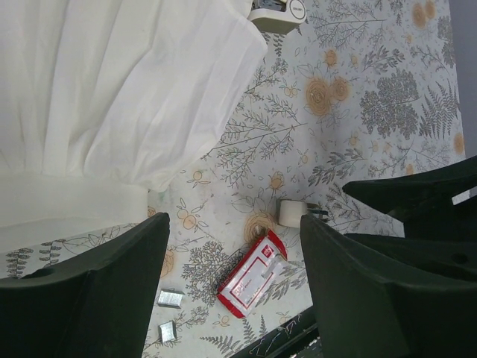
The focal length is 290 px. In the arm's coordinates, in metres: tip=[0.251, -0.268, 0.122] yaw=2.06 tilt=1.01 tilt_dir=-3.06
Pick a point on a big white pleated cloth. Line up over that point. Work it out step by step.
Big white pleated cloth: at (121, 89)
Going straight down, the gripper lands at: (164, 206)
Error right in the picture ≈ -0.041 m
Error up in the picture ≈ 0.082 m
Picture right, in the arm's axes = (cos(yaw), sin(yaw)) = (cos(2.06), sin(2.06)) = (-0.470, 0.883)
Picture up, in the arm's axes = (-sin(yaw), cos(yaw)) = (-0.883, -0.470)
Move = error right * picture right + error up * picture up = -0.041 * (-0.470, 0.883) + 0.082 * (-0.883, -0.470) = (-0.053, -0.075) m
New position = tip + move = (0.251, -0.268) + (-0.053, -0.075) = (0.198, -0.343) m
Length of the move = sqrt((-0.053)^2 + (-0.075)^2) = 0.092 m
Already lined up (within 0.02 m)? 0.092 >= 0.02, so no
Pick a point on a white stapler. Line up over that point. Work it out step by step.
White stapler: at (277, 16)
Going straight down, the gripper lands at: (164, 206)
Error right in the picture ≈ 0.099 m
Error up in the picture ≈ 0.180 m
Picture right, in the arm's axes = (cos(yaw), sin(yaw)) = (cos(2.06), sin(2.06)) = (-0.470, 0.883)
Picture up, in the arm's axes = (-sin(yaw), cos(yaw)) = (-0.883, -0.470)
Move = error right * picture right + error up * picture up = 0.099 * (-0.470, 0.883) + 0.180 * (-0.883, -0.470) = (-0.205, 0.003) m
New position = tip + move = (0.251, -0.268) + (-0.205, 0.003) = (0.046, -0.265) m
Length of the move = sqrt((-0.205)^2 + 0.003^2) = 0.205 m
Already lined up (within 0.02 m)? 0.205 >= 0.02, so no
